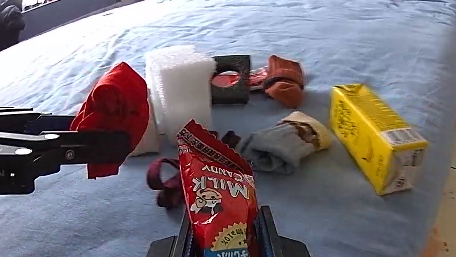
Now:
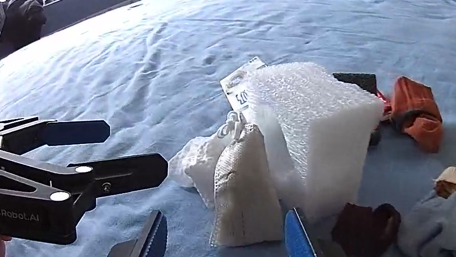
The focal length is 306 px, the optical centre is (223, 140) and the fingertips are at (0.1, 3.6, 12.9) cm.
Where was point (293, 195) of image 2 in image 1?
[163, 127]
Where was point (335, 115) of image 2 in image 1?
[178, 67]
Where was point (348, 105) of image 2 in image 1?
[188, 61]
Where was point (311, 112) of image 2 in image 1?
[163, 66]
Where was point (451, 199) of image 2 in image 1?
[277, 127]
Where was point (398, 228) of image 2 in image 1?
[236, 144]
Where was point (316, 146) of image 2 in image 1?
[168, 89]
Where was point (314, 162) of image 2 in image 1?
[169, 100]
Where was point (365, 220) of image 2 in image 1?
[212, 138]
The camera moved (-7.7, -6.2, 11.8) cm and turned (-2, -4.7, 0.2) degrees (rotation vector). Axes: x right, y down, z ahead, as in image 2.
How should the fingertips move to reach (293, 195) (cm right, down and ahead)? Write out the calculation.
In image 1: (163, 127)
Lens distortion: small
With the camera's turn undone = (163, 127) rotated by (2, 4.7, -0.2) degrees = (189, 117)
Parallax in x = 189 - 293 = -104 px
Pixels from centre = 189 - 223 = -34 px
Depth = (focal length * move right - pixels from centre * move ahead) / parallax = (306 * (-7.7) - (-34) * 11.8) / (-104) = (-2356.2 - (-401.2)) / (-104) = -1955 / (-104) = 18.8 cm
Right of the camera ≈ 4.5 cm
Down from the camera ≈ 3.5 cm
Offset = (right, down, depth) - fingertips = (4.5, 3.5, 18.8) - (0.1, 3.6, 12.9) = (4.4, -0.1, 5.9) cm
Would closing now pinch that exact spot? no
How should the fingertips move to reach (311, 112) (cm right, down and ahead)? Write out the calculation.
In image 1: (163, 66)
Lens distortion: small
With the camera's turn undone = (163, 66) rotated by (2, 4.7, -0.2) degrees = (188, 56)
Parallax in x = 188 - 311 = -123 px
Pixels from centre = 188 - 223 = -35 px
Depth = (focal length * move right - pixels from centre * move ahead) / parallax = (306 * (-7.7) - (-35) * 11.8) / (-123) = (-2356.2 - (-413)) / (-123) = -1943.2 / (-123) = 15.8 cm
Right of the camera = (x - centre x) * depth / focal length = (311 - 223) * 15.8 / 306 = 4.5 cm
Down from the camera = (y - centre y) * depth / focal length = (112 - 140) * 15.8 / 306 = -1.4 cm
Offset = (right, down, depth) - fingertips = (4.5, -1.4, 15.8) - (0.1, 3.6, 12.9) = (4.4, -5.0, 2.9) cm
Would closing now pinch that exact spot? no
